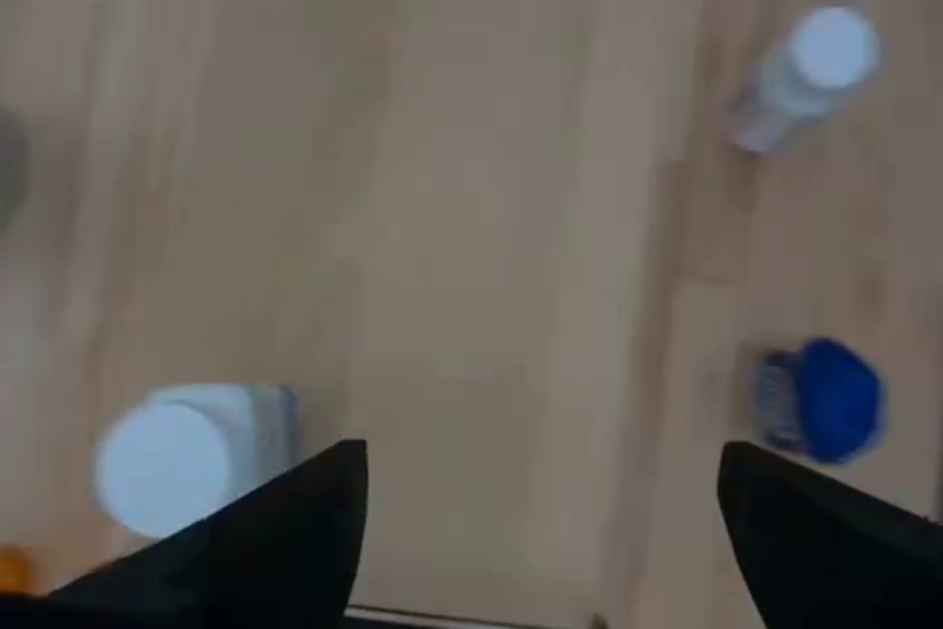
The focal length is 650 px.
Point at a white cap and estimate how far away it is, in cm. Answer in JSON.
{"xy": [168, 466], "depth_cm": 18.0}
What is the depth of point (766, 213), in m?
0.432
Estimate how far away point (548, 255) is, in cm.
27.3
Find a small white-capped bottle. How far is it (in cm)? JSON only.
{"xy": [818, 66], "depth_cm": 34.1}
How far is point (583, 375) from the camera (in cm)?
27.2
